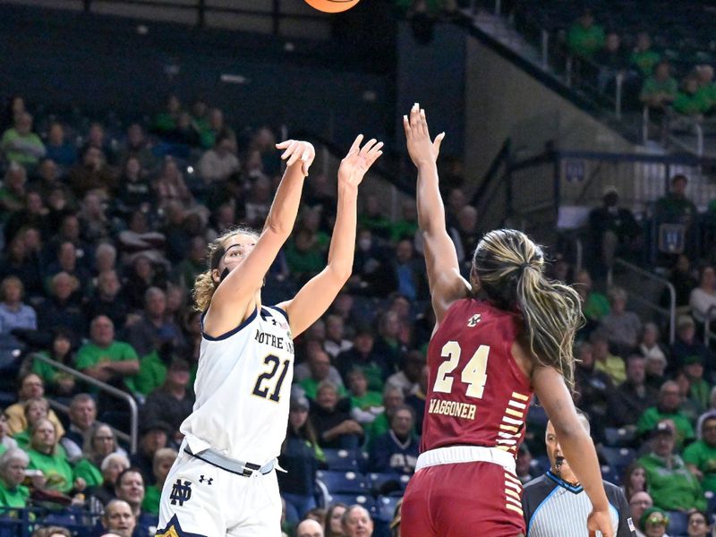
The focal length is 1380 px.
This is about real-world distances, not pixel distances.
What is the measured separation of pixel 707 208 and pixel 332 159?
5.16 metres

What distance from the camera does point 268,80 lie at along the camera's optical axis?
2070cm

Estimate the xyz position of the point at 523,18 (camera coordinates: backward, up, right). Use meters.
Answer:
(-20.09, 3.64, 2.41)

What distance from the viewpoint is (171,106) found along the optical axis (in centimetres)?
1781

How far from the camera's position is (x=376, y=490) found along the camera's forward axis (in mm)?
11562

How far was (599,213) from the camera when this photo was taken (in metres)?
17.0

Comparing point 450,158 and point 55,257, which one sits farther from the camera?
point 450,158

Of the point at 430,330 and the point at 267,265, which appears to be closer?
the point at 267,265

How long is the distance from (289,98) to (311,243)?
5.71m

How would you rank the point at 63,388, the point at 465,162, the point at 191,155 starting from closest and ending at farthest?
the point at 63,388
the point at 191,155
the point at 465,162

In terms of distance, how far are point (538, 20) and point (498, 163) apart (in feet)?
8.40

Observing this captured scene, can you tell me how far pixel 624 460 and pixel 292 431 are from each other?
3.41 m

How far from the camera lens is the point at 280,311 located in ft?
18.7

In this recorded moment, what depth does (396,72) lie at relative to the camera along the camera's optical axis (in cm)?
2088

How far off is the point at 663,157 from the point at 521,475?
23.4ft

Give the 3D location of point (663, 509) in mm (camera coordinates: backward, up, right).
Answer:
(-12102, -2116, 2682)

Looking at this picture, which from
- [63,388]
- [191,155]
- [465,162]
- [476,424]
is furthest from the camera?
[465,162]

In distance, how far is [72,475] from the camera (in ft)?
33.9

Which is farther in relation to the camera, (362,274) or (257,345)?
(362,274)

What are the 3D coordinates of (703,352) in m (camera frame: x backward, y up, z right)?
(-15.63, -0.95, 3.91)

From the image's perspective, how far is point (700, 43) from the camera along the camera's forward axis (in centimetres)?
2009

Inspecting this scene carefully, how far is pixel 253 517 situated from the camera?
17.3 feet

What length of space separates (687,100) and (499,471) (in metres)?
14.8
